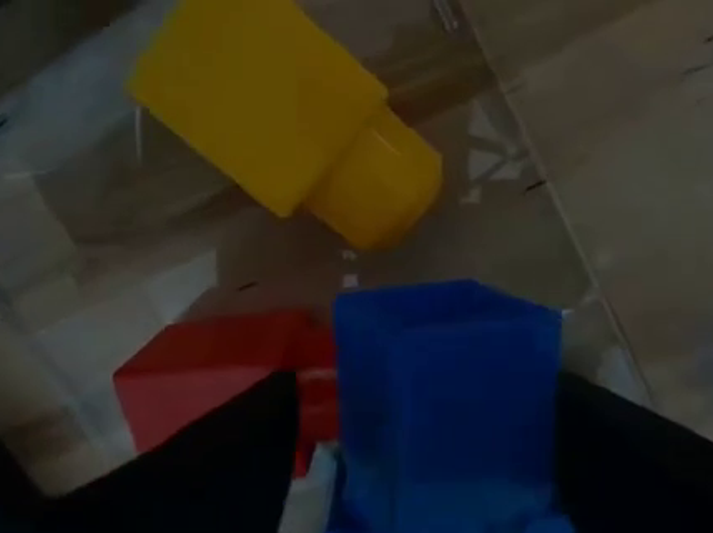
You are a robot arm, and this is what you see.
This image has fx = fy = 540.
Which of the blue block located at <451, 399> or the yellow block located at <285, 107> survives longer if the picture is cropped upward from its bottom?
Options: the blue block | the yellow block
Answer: the yellow block
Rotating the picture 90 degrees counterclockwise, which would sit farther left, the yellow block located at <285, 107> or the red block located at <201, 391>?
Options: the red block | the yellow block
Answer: the yellow block
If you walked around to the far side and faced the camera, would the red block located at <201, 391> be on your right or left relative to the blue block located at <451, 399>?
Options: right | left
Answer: right
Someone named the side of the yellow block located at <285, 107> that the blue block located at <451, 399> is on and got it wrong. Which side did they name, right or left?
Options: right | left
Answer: left
